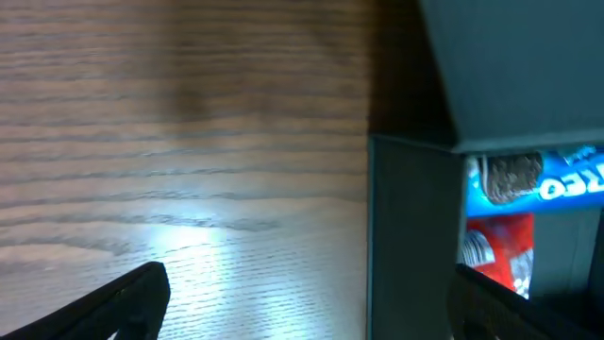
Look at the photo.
- Fingertips to the blue packet at column 540, row 180, what's the distance in cm?
- 15.2 cm.
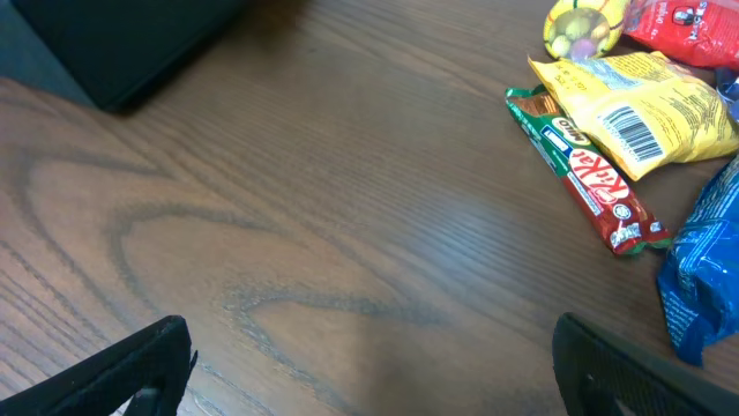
- Fingertips to the blue packet at column 699, row 273, what's the distance in cm?
- 17.1 cm.
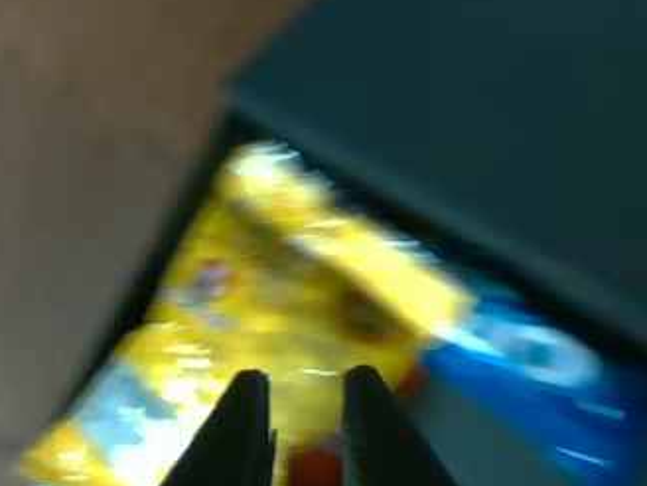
- Fingertips to the blue packet at column 586, row 402, what's the distance in cm?
- 17.3 cm.
